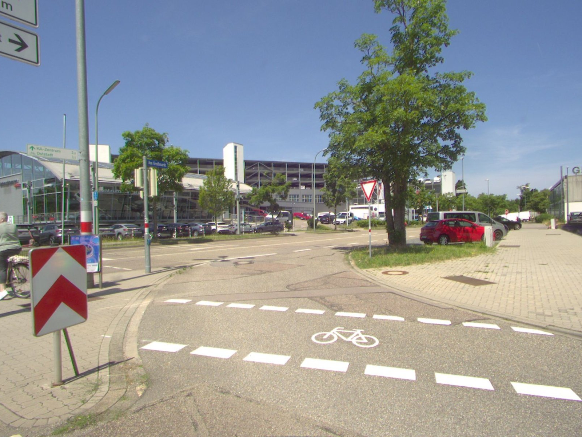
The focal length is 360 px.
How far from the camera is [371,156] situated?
1605 centimetres

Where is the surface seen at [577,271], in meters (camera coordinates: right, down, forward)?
(7.68, 1.37, 9.44)

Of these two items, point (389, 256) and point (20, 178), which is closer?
point (389, 256)

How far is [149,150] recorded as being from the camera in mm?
25901

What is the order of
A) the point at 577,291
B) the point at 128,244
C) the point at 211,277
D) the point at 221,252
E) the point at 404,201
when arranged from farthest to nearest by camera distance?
the point at 128,244 → the point at 221,252 → the point at 404,201 → the point at 211,277 → the point at 577,291

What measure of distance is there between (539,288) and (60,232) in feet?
94.7

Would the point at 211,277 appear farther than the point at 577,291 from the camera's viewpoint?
Yes

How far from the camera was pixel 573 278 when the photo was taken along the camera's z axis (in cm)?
870

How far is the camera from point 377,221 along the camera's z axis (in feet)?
208

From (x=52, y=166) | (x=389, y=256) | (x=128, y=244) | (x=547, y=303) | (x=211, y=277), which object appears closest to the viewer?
(x=547, y=303)

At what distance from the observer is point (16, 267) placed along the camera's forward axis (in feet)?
24.8

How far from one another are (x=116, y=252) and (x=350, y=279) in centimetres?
1401

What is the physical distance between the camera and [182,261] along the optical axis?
1445cm

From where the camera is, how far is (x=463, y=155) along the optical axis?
1545 centimetres

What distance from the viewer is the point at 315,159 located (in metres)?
41.0

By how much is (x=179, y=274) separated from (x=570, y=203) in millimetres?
67209

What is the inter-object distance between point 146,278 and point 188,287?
1994mm

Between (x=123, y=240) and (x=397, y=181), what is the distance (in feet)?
72.0

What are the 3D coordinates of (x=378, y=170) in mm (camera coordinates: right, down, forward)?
(4114, -2143, 16702)

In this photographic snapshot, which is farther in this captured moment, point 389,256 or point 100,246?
point 389,256

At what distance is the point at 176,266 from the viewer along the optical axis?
499 inches

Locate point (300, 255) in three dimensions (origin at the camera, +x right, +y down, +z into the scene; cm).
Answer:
(44, 165, 1634)

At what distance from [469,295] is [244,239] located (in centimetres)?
2424
